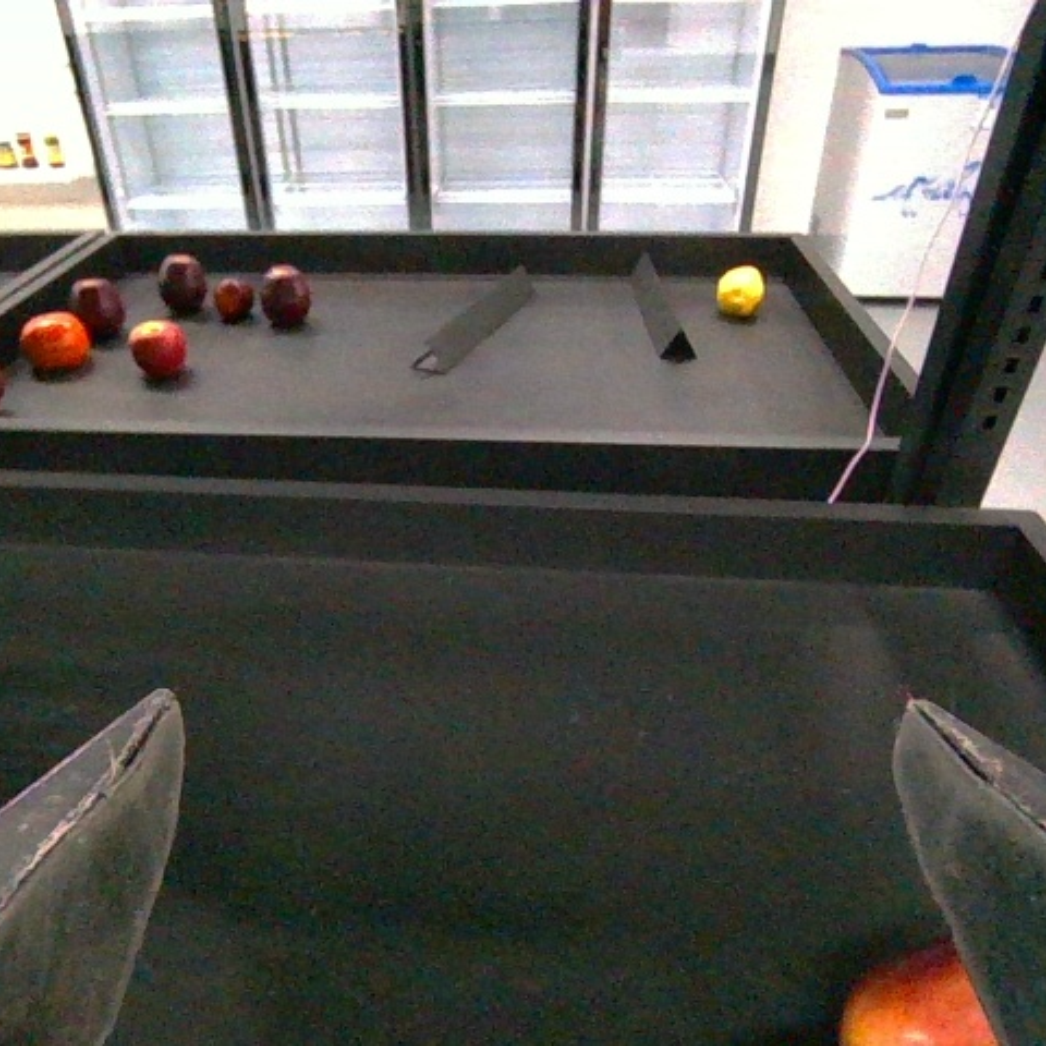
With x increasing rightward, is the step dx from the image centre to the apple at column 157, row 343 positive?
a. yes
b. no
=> b
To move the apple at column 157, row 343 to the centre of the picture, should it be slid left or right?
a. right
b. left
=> a
